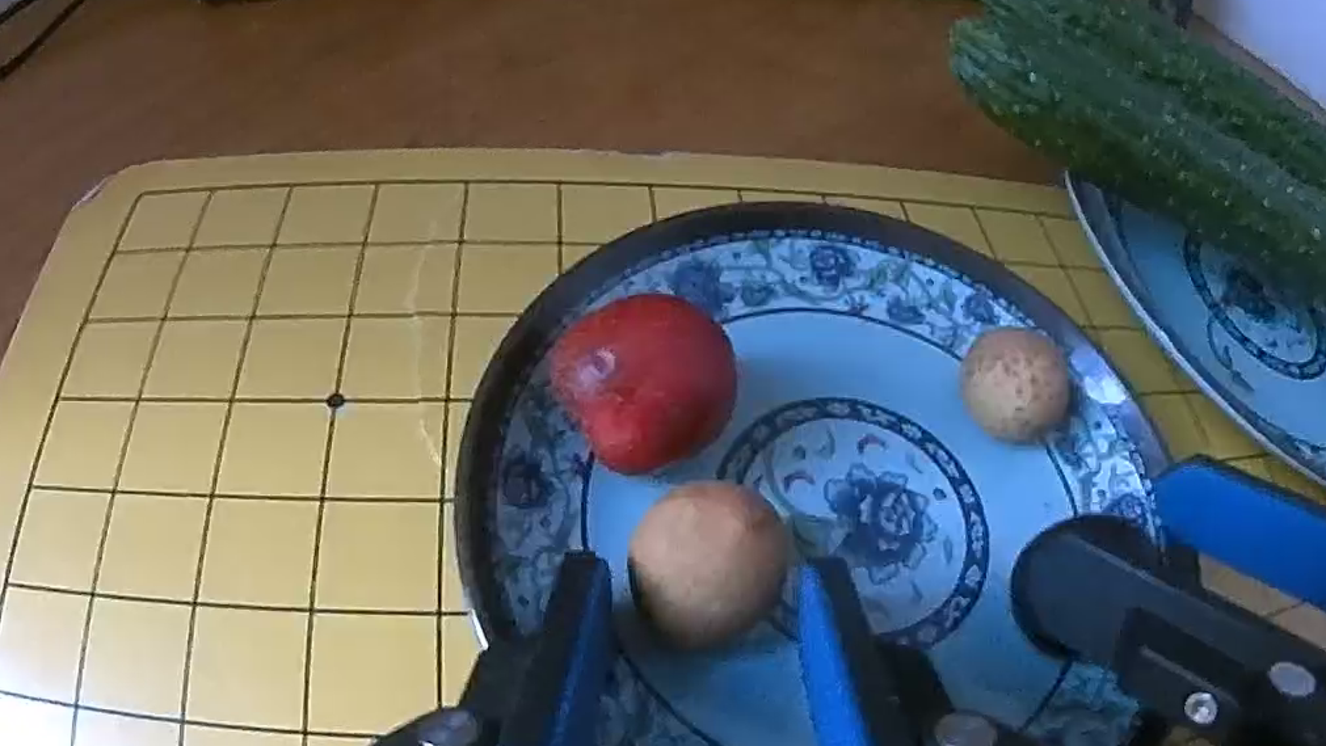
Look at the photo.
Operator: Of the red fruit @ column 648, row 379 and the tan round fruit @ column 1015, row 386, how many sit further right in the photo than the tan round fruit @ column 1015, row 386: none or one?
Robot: none
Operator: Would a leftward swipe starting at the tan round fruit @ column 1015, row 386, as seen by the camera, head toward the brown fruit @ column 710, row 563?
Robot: yes
